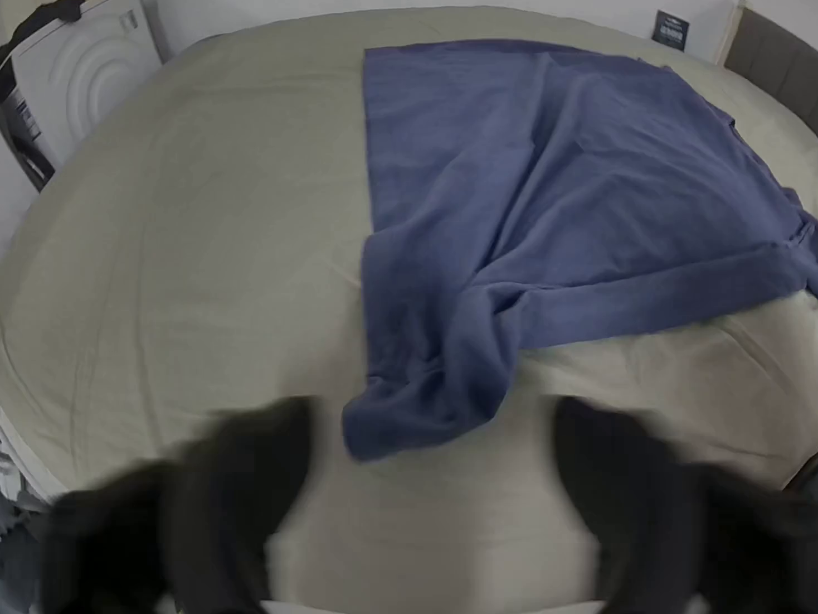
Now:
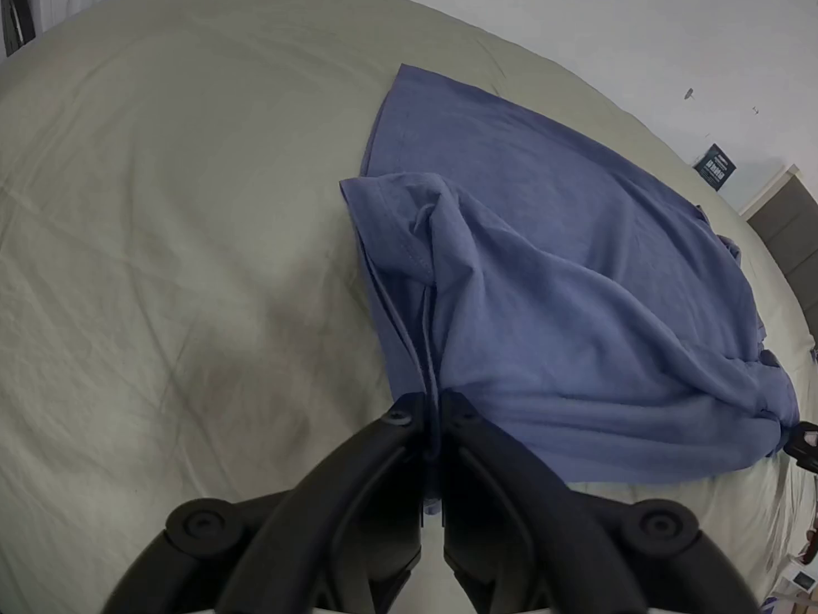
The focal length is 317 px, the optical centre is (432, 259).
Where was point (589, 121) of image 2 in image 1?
[521, 35]
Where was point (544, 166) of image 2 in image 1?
[482, 72]
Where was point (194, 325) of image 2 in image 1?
[306, 195]
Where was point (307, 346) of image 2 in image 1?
[369, 181]
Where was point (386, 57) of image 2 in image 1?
[351, 53]
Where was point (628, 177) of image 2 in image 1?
[556, 57]
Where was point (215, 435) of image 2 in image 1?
[332, 229]
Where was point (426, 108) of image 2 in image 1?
[390, 71]
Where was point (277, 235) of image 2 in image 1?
[334, 149]
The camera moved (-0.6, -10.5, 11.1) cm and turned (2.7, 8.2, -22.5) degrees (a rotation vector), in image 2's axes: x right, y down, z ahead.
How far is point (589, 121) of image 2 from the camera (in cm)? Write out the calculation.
In image 1: (521, 35)
Lens distortion: too large to triangulate
Depth ≈ 44.4 cm
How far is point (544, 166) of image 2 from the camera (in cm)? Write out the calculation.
In image 1: (482, 72)
Lens distortion: too large to triangulate
Depth ≈ 26.7 cm
